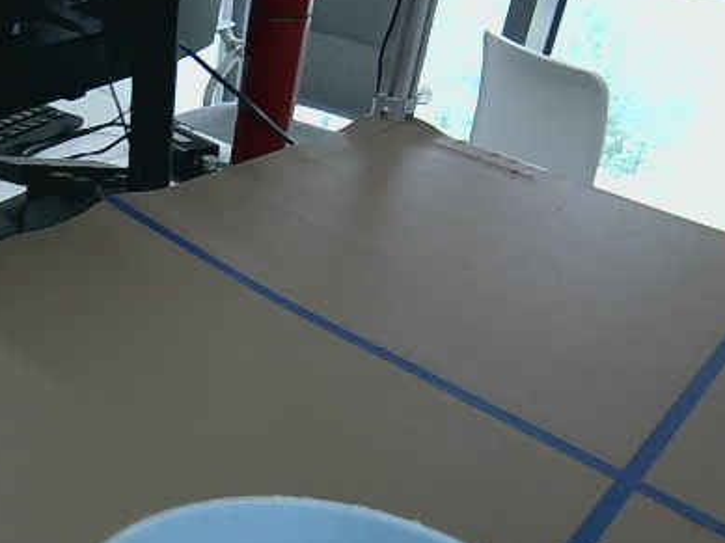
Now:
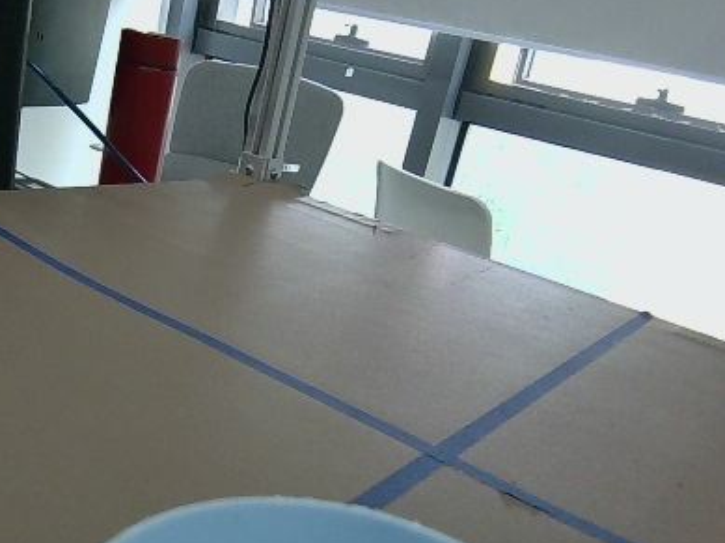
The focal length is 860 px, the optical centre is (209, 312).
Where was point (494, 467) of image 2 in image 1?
[675, 488]
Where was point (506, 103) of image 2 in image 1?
out of view
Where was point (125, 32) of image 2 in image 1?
out of view
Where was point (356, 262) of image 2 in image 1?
[508, 227]
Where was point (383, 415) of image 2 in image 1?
[570, 436]
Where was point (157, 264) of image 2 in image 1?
[333, 264]
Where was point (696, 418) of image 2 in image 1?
out of view
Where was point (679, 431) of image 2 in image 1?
out of view
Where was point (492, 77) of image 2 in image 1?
out of view
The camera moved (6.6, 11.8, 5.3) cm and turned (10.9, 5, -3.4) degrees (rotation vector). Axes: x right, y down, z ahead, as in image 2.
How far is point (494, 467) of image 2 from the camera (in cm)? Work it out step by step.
Match in image 1: (675, 488)
Lens distortion: small
Without the rotation = (675, 488) rotated by (-10.9, -5, 3.4) degrees = (591, 682)
Disparity in y = 682 - 467 = 215 px
Pixels from centre = 682 - 312 = 370 px
Depth = (focal length × move down - pixels from centre × move ahead) / disparity = (860 × 11.8 - 370 × 5.3) / 215 = (10148 - 1961) / 215 = 8187 / 215 = 38.1 cm
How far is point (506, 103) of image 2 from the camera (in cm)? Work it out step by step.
Match in image 1: out of view, so can't triangulate
Depth ≈ 211.4 cm
